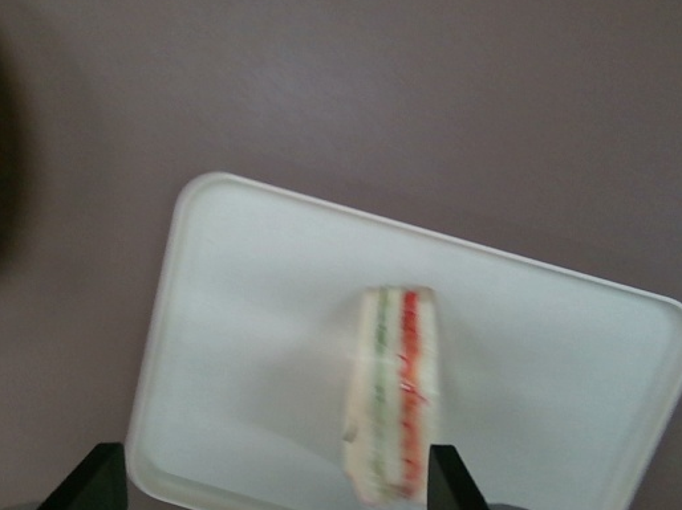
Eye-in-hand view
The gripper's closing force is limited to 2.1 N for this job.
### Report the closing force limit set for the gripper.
2.1 N

### Report the depth value at the surface at 81,411. Round it. Spell it out.
forty centimetres

### Range to the surface at 204,326? Round it. Spell it out.
thirty-eight centimetres

### What depth does the camera see the tray located at 248,319 at? Round it. Spell it out.
thirty-eight centimetres

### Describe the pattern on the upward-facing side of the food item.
Lengthwise red, green and whitish stripes

### From where this photo was taken, how far away is the sandwich located at 393,394? Round it. Spell it out.
thirty-four centimetres

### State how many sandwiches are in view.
There is one sandwich.

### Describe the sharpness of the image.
Somewhat blurry

